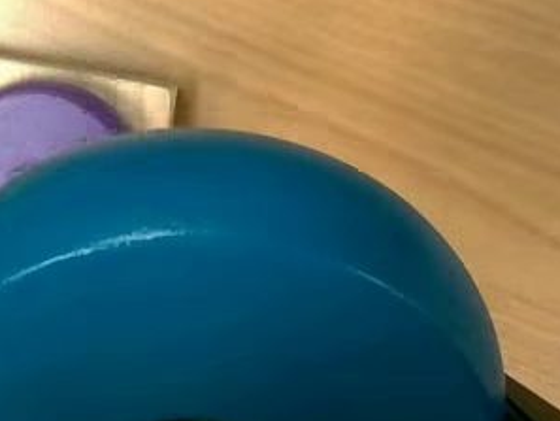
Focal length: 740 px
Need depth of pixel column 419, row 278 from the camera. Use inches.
About 2.8 in.

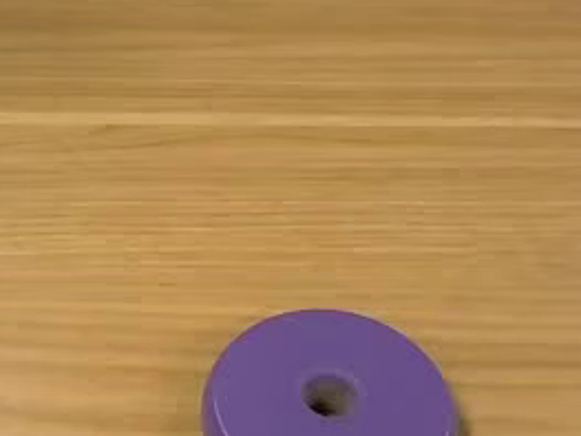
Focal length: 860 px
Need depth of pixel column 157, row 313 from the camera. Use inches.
About 12.4 in.

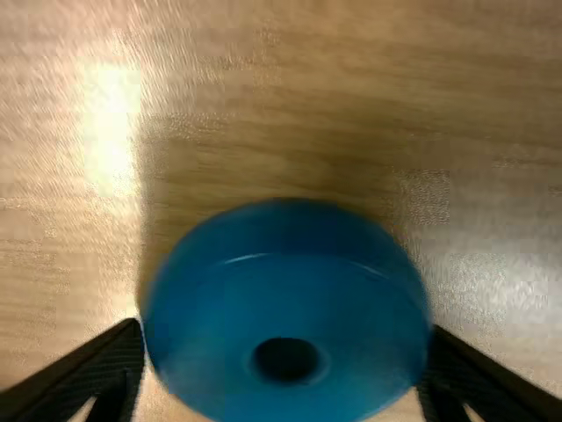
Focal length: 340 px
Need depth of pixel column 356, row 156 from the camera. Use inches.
About 2.8 in.

